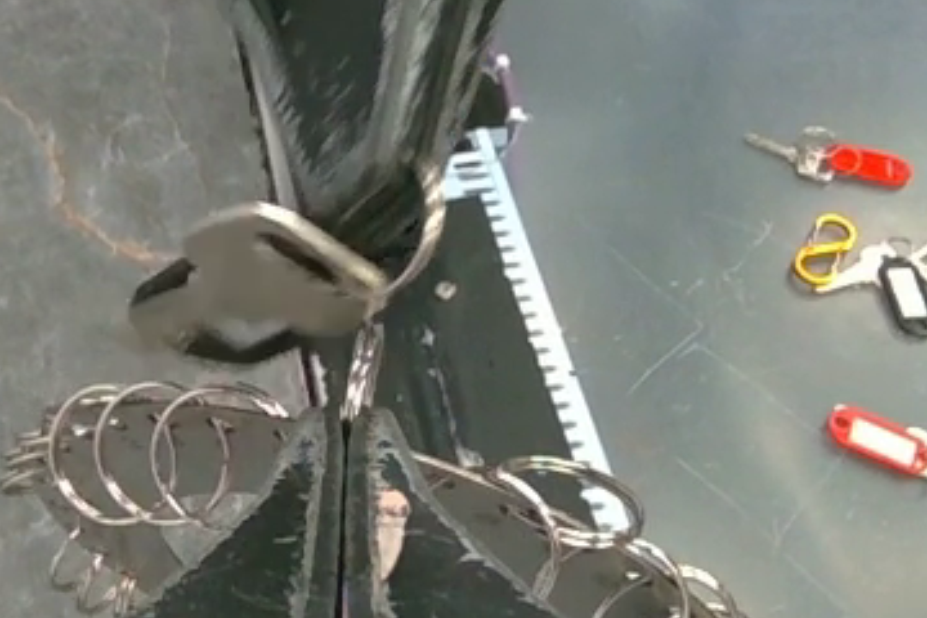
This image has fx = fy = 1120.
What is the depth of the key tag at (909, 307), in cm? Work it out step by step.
Actual span: about 4.6 cm
Endpoints: (892, 259), (921, 339)
Span in pixels = sqrt((921 - 892)^2 + (339 - 259)^2) = 85 px
Depth = focal length * actual span / span in pixels = 1120 * 4.6 / 85 = 60.6 cm
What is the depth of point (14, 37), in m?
0.695
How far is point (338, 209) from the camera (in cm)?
13.4
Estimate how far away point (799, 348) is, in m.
0.566
